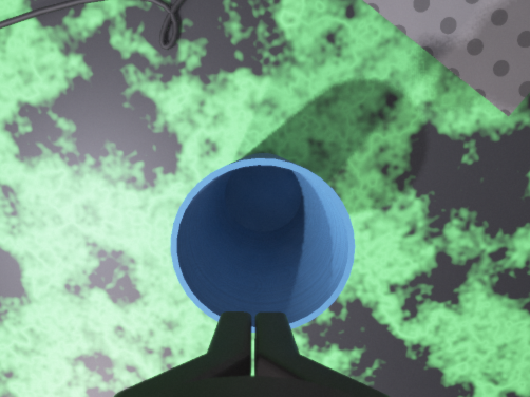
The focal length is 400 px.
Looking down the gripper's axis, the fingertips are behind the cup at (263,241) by 16.7 cm.
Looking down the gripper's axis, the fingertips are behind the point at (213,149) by 18.6 cm.
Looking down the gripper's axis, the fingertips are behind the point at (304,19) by 18.2 cm.
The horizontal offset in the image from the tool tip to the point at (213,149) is 2.9 cm left.
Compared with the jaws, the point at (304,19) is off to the right.
